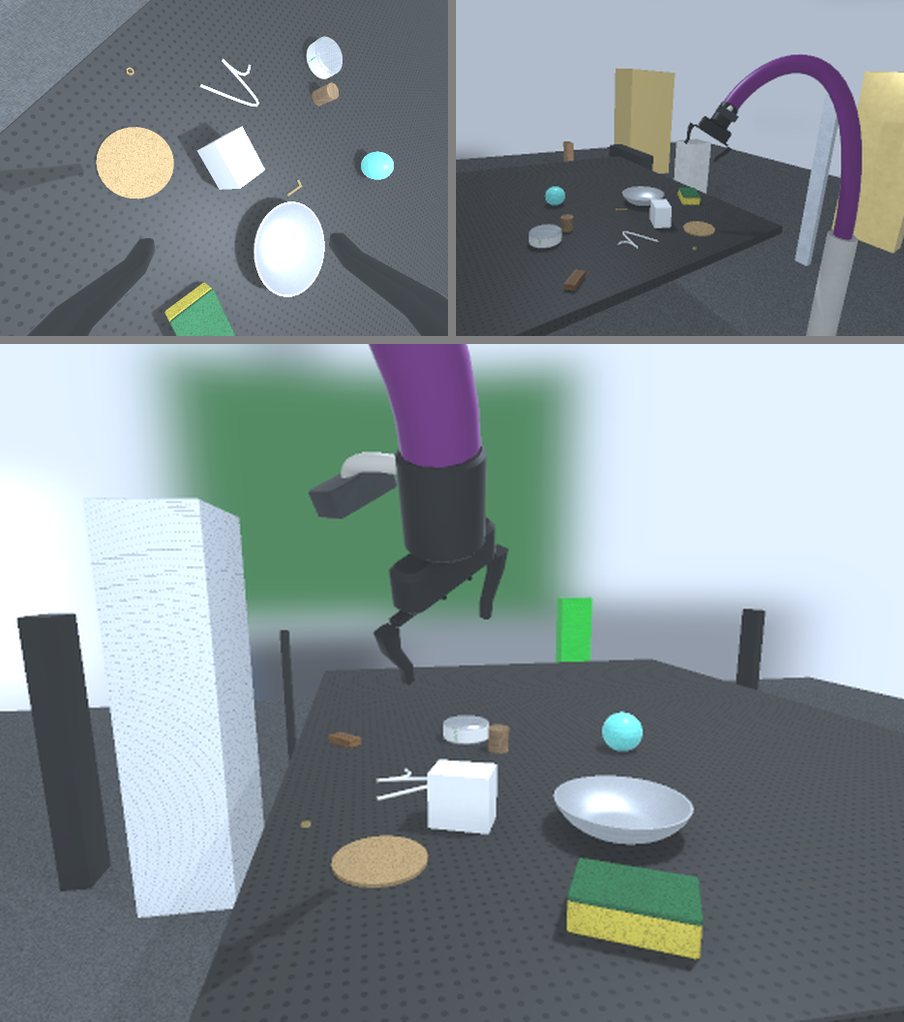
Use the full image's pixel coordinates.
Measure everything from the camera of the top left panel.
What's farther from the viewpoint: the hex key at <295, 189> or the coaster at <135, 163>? The hex key lies farther out.
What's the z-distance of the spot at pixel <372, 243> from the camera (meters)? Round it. The spot at pixel <372, 243> sits about 0.57 m away.
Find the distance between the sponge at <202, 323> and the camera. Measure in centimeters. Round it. I'd say 33 cm.
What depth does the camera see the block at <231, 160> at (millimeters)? Roughly 336 mm from the viewpoint.
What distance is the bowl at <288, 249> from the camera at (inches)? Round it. The depth is 18 in.
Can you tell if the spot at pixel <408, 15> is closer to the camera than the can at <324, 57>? No
